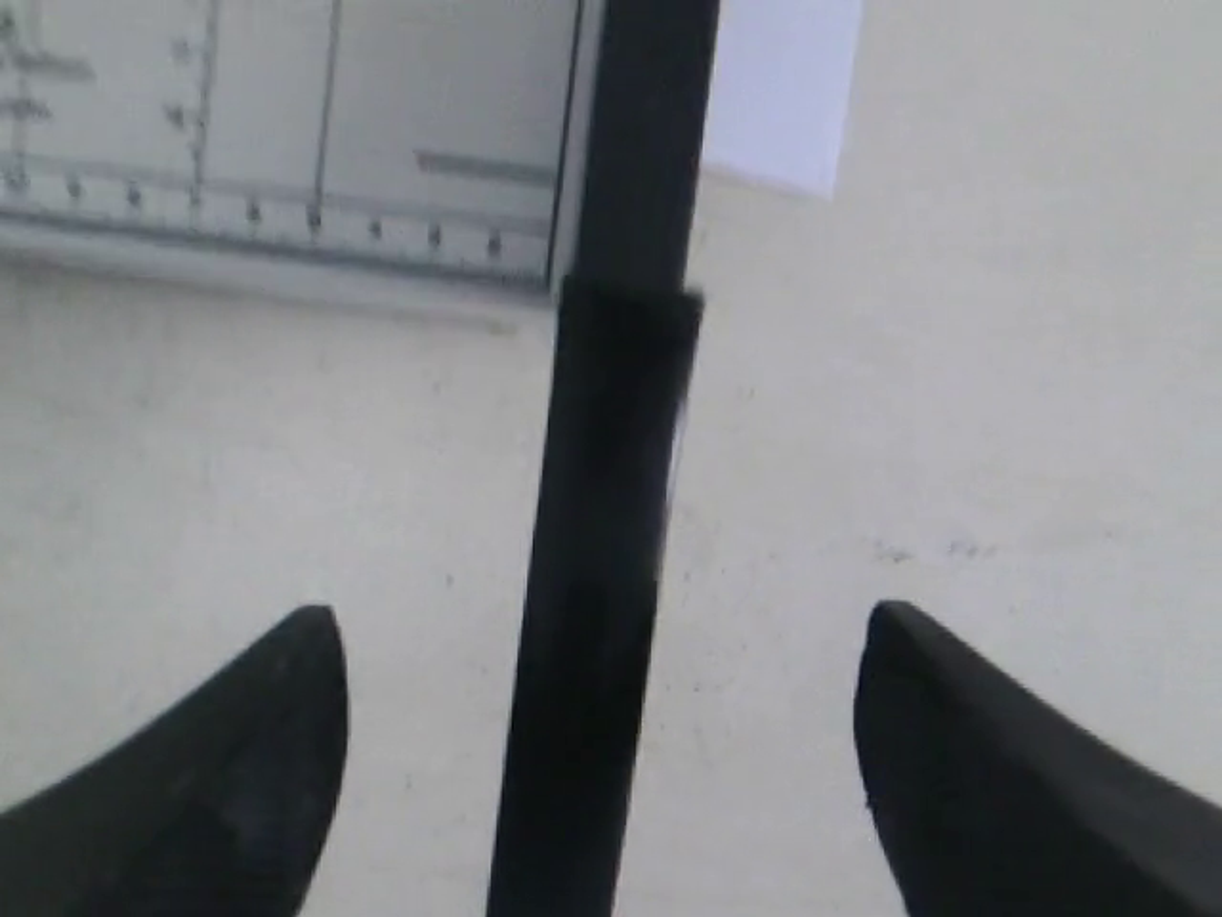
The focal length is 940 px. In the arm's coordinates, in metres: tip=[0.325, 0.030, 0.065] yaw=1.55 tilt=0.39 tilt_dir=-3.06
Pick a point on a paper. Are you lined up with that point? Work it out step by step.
Paper: pixel (783, 71)
Spot straight below the gripper: (613, 582)
Offset right in the picture ≈ 0.032 m
Offset up in the picture ≈ 0.105 m
Picture right, in the arm's axes = (cos(yaw), sin(yaw)) = (cos(1.55), sin(1.55)) = (0.021, 1.000)
Picture up, in the arm's axes = (-sin(yaw), cos(yaw)) = (-1.000, 0.021)
Move = offset right × picture right + offset up × picture up = 0.032 × (0.021, 1.000) + 0.105 × (-1.000, 0.021) = (-0.104, 0.034) m
Goal = tip + move = (0.325, 0.030) + (-0.104, 0.034) = (0.221, 0.064) m
Distance to move = √((-0.104)² + 0.034²) = 0.109 m
Lined up (within 0.02 m)? 0.109 ≥ 0.02, so no
